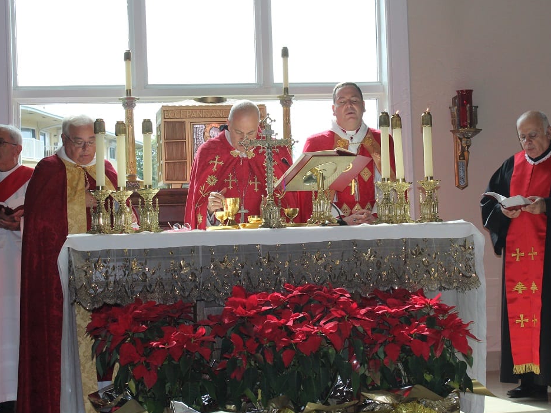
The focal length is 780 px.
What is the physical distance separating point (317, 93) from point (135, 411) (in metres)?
4.21

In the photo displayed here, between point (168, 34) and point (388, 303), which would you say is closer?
point (388, 303)

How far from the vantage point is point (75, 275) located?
3.72 m

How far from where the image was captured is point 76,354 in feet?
14.8

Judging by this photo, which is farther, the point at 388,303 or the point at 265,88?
the point at 265,88

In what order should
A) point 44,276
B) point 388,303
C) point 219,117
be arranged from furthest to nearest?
point 219,117 → point 44,276 → point 388,303

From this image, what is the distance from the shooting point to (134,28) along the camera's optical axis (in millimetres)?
6939

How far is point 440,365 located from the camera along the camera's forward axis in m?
3.60

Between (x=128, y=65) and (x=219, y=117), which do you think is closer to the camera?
(x=128, y=65)

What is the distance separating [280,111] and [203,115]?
0.91 m

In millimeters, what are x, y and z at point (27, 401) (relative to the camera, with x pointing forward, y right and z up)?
(4903, -1543, -1217)

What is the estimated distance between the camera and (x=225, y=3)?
23.3ft

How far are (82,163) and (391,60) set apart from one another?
310 centimetres

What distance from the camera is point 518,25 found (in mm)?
7022

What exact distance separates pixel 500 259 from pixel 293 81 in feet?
8.16

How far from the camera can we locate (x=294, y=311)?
3.75 meters

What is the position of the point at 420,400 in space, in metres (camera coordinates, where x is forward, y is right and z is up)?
(3.61, 0.68, -0.91)

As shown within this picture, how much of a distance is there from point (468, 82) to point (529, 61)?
0.61 meters

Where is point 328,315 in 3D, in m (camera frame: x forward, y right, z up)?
(3.58, 0.25, -0.50)

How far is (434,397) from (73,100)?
456 cm

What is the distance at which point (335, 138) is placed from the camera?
548 centimetres

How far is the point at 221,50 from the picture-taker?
23.3ft

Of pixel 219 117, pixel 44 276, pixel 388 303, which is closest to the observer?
pixel 388 303
